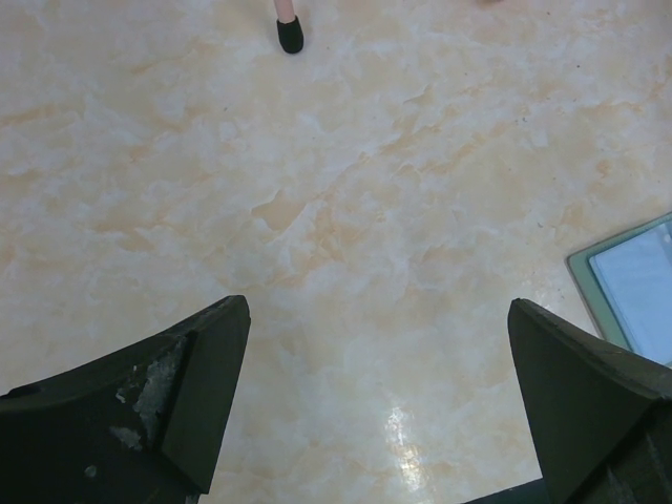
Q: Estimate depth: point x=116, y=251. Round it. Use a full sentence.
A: The camera sees point x=116, y=251 at a depth of 36 centimeters.
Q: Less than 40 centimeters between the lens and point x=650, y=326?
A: Yes.
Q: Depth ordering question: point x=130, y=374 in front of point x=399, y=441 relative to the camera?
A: Yes.
